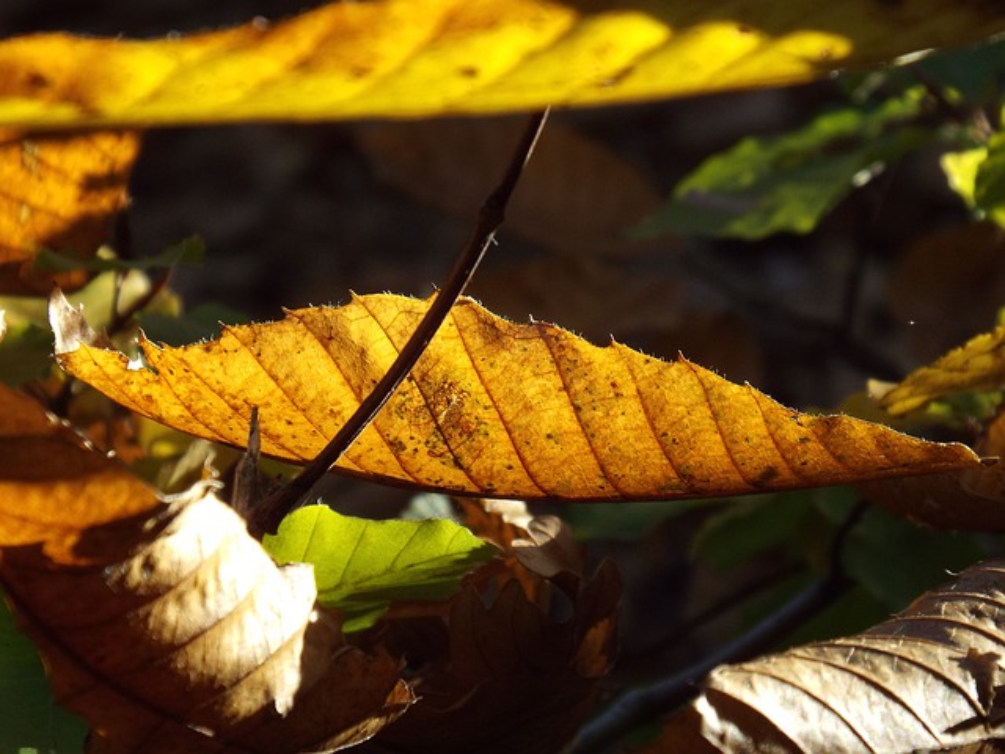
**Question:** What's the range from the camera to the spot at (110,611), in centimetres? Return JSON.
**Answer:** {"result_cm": 29.9}

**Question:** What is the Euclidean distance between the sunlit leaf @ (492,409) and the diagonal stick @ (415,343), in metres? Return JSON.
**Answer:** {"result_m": 0.019}

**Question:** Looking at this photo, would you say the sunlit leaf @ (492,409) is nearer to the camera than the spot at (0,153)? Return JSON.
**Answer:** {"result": true}

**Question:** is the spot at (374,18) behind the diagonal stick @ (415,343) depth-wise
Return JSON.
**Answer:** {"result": false}

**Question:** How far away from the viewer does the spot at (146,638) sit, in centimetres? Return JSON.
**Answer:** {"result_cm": 30.0}

